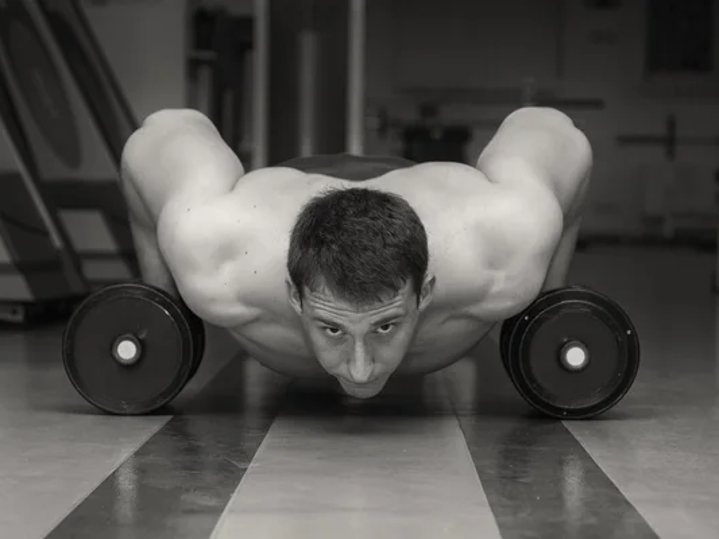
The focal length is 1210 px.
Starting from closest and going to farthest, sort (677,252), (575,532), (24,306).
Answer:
(575,532), (24,306), (677,252)

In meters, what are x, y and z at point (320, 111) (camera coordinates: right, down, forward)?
(-0.22, -0.88, 6.68)

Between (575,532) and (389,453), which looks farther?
(389,453)

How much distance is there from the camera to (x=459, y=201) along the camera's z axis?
258 cm

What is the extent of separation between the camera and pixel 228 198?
2570mm

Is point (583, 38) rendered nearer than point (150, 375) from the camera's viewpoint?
No

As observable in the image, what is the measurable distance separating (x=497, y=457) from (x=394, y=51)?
479 inches

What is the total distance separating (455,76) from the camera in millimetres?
14128

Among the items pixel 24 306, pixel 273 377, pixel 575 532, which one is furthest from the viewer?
pixel 24 306

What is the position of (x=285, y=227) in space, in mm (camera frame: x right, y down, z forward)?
(-154, -88, 2514)

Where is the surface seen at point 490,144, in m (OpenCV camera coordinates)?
(0.32, -0.30, 2.93)

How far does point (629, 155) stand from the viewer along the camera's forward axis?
13960mm

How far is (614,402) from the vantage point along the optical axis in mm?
2746

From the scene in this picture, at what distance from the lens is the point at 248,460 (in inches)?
91.0

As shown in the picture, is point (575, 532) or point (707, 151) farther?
point (707, 151)

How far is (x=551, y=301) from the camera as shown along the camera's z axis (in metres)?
2.71

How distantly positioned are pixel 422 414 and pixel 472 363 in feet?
3.41

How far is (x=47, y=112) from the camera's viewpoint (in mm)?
5880

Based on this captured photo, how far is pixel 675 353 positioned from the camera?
13.6 ft

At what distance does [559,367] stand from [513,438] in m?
0.24

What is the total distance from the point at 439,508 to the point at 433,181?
0.94m

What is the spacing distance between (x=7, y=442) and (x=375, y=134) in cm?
1180

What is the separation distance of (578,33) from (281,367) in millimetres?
11955
